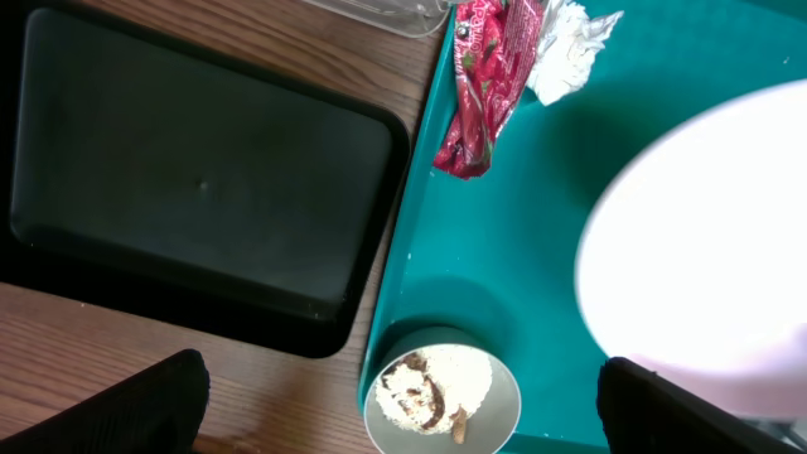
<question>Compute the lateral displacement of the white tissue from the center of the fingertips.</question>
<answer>Right 10.4 centimeters</answer>
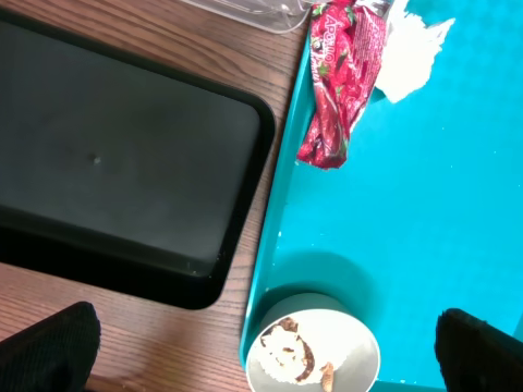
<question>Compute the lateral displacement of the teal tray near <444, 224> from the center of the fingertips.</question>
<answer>Right 16.6 centimeters</answer>
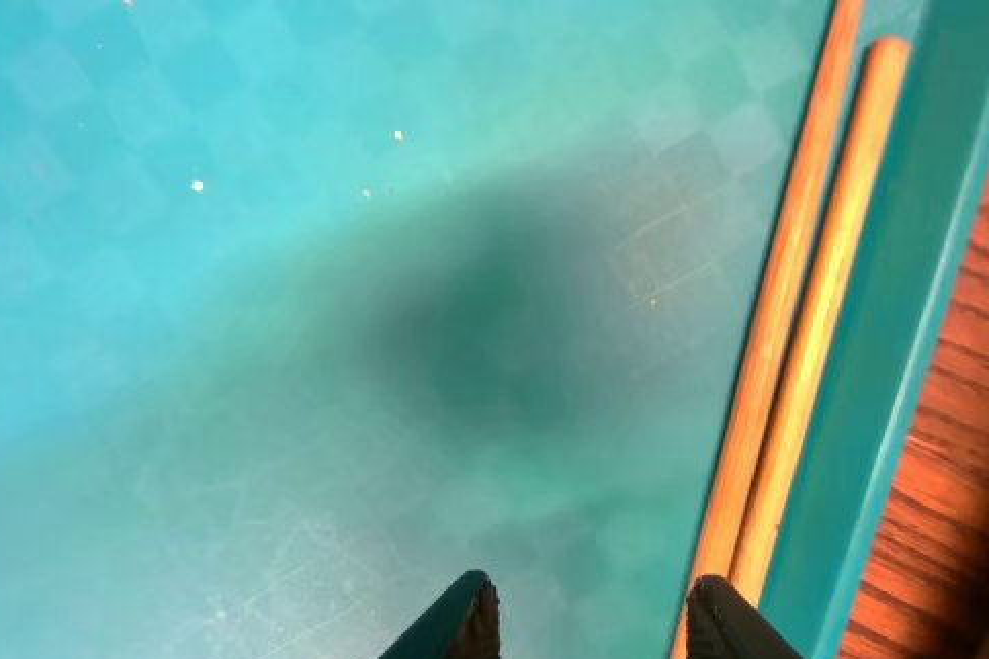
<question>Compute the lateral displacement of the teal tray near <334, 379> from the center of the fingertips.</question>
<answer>Left 5.4 centimeters</answer>
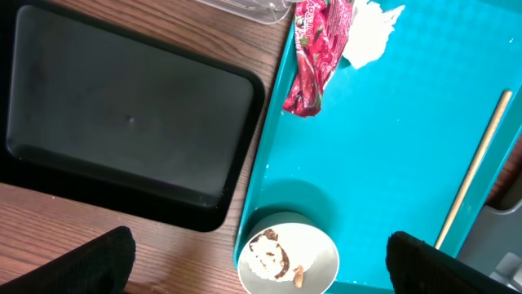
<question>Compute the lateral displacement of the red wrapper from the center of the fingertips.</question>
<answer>Right 5.9 centimeters</answer>
